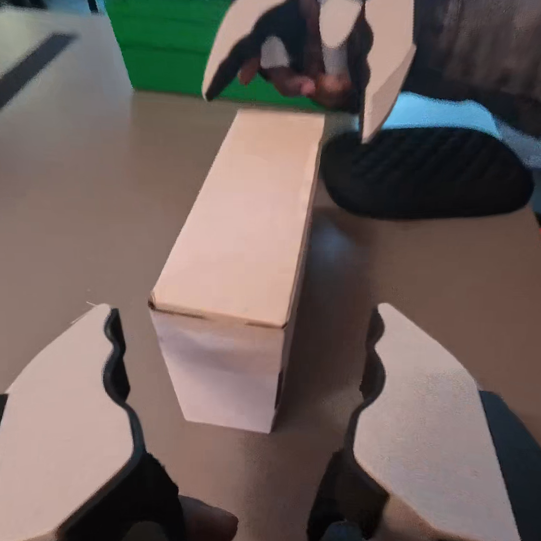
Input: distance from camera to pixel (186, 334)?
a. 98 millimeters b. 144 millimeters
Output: b
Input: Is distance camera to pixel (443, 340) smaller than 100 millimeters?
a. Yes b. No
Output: b
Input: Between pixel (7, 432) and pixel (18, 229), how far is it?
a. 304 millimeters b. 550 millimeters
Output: a
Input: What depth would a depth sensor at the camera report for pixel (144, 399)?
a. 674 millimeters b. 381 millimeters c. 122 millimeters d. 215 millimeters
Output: d
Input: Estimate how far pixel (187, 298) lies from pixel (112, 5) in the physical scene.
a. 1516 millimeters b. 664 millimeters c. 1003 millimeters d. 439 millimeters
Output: d
